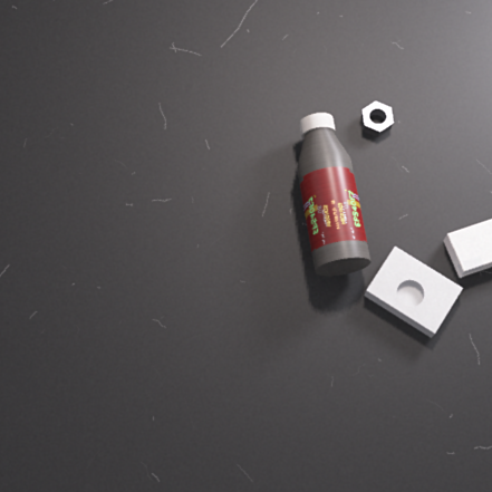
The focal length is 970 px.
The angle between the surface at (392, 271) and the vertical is 90°.
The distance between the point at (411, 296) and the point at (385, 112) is 172 mm.
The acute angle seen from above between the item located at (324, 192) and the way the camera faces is 10°.
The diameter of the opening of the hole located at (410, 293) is 24 mm.
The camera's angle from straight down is 19°.
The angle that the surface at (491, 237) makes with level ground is 0°.
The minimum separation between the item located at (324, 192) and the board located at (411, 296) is 10 mm.
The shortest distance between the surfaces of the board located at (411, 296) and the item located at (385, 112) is 110 mm.
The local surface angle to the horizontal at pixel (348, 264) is 90°.
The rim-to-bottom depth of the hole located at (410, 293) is 6 mm.
